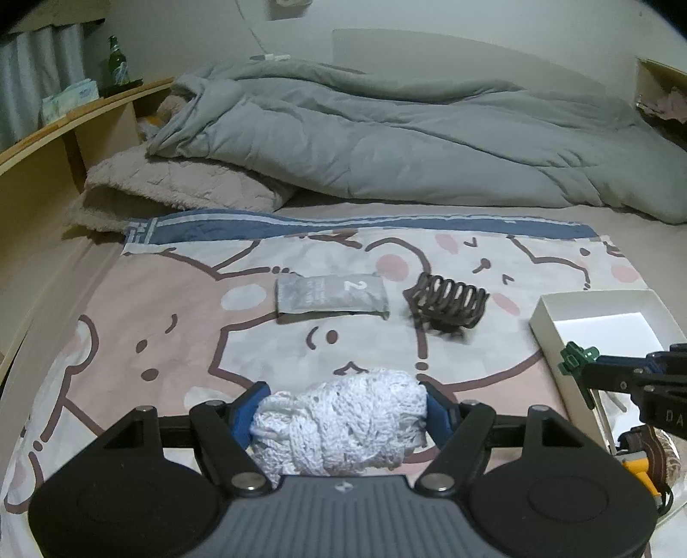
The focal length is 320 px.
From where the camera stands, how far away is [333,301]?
1.309 feet

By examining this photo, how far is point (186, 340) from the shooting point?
37.5 cm

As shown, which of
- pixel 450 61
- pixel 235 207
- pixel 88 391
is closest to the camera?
pixel 88 391

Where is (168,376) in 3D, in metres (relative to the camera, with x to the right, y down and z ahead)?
(-0.205, 0.074, 0.332)

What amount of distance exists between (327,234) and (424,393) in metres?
0.41

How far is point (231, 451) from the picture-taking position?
7.2cm

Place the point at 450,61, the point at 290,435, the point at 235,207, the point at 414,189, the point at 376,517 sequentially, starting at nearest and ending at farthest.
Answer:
the point at 376,517
the point at 290,435
the point at 235,207
the point at 414,189
the point at 450,61

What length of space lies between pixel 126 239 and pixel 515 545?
2.235 feet

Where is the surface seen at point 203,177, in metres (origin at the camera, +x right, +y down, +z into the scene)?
(-0.256, -0.249, 0.512)

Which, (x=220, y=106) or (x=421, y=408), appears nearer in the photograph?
(x=421, y=408)

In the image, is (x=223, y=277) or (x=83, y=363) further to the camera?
(x=223, y=277)

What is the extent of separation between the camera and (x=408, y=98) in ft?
2.42

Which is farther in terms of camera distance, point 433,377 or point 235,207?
point 235,207

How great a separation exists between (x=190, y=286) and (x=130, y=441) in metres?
0.40

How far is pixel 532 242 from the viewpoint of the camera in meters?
0.48

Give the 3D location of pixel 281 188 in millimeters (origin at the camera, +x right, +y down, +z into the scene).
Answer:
(-127, -260, 623)

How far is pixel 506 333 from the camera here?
0.37m

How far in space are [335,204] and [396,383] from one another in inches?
22.98

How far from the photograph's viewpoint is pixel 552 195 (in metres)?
0.61

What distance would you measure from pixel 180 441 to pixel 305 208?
0.62 metres

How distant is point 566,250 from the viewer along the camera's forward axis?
47.4cm

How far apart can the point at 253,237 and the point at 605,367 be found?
512 mm

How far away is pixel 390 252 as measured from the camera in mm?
461
